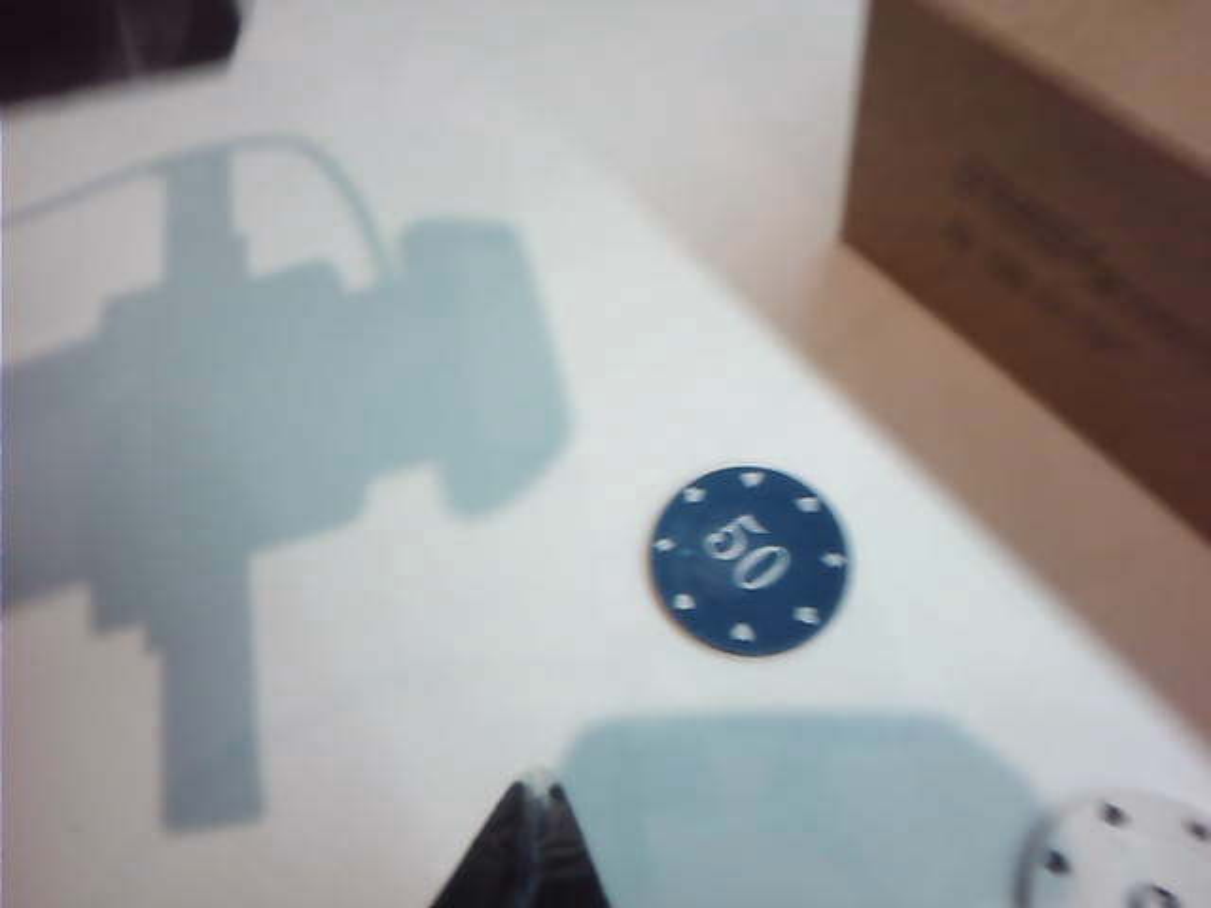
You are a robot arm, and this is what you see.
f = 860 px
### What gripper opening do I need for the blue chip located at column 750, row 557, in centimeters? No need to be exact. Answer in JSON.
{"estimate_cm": 4}

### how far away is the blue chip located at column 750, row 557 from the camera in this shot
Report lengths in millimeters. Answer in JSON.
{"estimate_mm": 167}

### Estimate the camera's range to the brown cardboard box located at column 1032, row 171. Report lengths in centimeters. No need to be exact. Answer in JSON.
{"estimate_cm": 14}

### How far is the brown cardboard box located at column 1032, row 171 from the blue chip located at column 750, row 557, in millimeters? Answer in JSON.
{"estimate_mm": 83}

